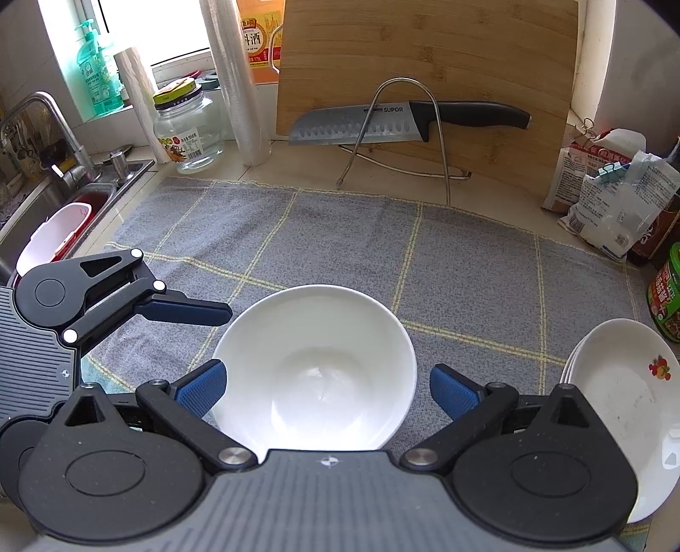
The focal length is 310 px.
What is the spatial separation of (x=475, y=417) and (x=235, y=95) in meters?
0.454

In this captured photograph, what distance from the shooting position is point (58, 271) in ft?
0.404

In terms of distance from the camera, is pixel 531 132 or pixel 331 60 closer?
pixel 531 132

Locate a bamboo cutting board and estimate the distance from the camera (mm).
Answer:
(425, 55), 265 mm

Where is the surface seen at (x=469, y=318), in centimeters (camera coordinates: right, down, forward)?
(13.0, 2.5, 27.1)

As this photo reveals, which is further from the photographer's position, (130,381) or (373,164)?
(373,164)

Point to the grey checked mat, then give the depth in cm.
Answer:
[468,272], 30.1 cm

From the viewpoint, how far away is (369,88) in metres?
0.313

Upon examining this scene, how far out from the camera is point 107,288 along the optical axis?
5.71 inches

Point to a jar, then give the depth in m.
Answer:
(187,128), 0.408 m

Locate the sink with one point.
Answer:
[51,212]

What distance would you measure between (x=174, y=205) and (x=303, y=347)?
1.153 ft

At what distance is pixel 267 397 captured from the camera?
0.188 meters

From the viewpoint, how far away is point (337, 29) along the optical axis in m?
0.284

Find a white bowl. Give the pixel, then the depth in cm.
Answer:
[315, 365], 20.6 cm

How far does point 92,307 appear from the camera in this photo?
135 mm

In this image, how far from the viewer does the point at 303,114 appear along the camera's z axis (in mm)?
365

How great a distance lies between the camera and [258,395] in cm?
17.9

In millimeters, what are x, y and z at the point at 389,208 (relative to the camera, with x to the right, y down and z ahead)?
(73, -99, 364)

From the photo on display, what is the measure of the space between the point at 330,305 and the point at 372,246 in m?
0.154

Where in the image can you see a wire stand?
(400, 140)

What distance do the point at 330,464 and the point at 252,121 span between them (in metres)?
0.461

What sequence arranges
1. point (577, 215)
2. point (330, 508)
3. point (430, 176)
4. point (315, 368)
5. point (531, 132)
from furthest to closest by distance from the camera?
point (430, 176) → point (577, 215) → point (531, 132) → point (315, 368) → point (330, 508)
